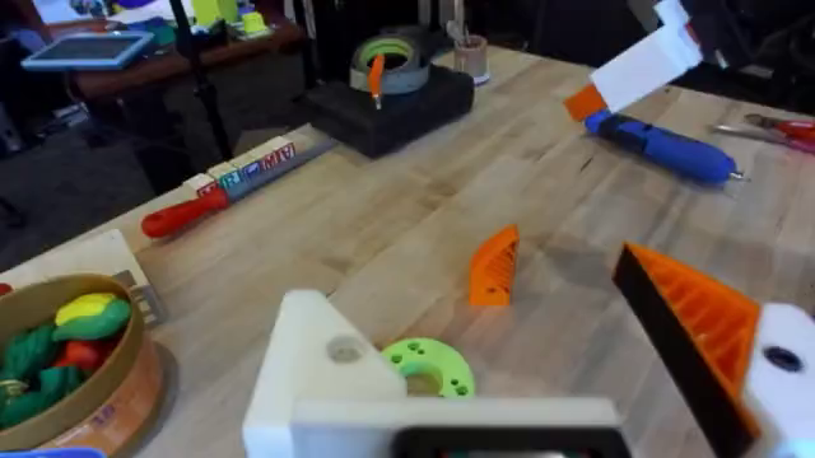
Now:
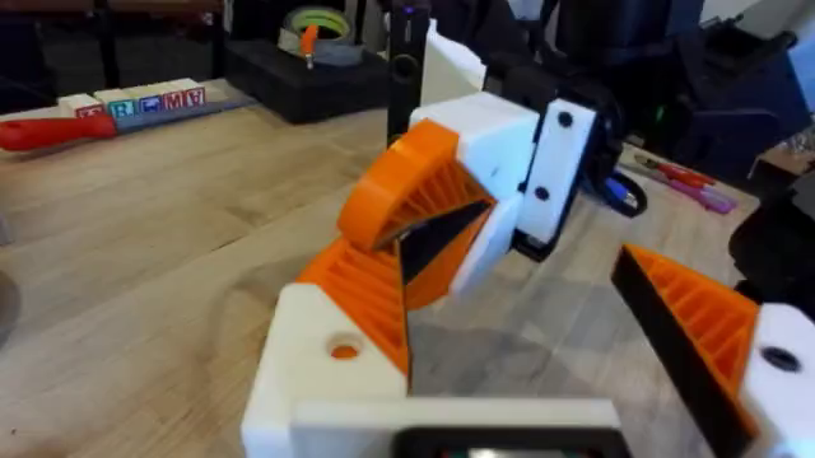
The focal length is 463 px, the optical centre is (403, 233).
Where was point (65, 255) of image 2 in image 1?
[205, 325]
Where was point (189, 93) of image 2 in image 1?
[281, 151]
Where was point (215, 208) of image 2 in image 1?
[313, 261]
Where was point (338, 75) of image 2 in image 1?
[407, 104]
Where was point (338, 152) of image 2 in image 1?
[415, 181]
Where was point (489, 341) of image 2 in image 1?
[572, 369]
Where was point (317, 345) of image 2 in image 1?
on the gripper
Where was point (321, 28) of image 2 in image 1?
[387, 57]
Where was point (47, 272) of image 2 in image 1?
[195, 343]
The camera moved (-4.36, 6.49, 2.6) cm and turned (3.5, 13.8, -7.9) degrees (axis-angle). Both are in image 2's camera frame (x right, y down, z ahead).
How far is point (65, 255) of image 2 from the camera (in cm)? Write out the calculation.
Match in image 1: (205, 325)
Lens distortion: small
With the camera's turn undone = (205, 325) rotated by (-3.5, -13.8, 7.9) degrees = (35, 330)
Disparity in y = 330 - 255 = 75 px
Pixels from centre = 330 - 233 = 97 px
Depth = (focal length * move down - pixels from centre * move ahead) / disparity = (463 * 6.49 - 97 * 2.6) / 75 = (3004.87 - 252.2) / 75 = 2752.67 / 75 = 36.7 cm
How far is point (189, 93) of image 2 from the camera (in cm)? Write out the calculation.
Match in image 1: (281, 151)
Lens distortion: small
With the camera's turn undone = (281, 151) rotated by (-3.5, -13.8, 7.9) degrees = (166, 148)
Disparity in y = 148 - 93 = 55 px
Pixels from centre = 148 - 233 = -85 px
Depth = (focal length * move down - pixels from centre * move ahead) / disparity = (463 * 6.49 - (-85) * 2.6) / 55 = (3004.87 - (-221)) / 55 = 3225.87 / 55 = 58.7 cm
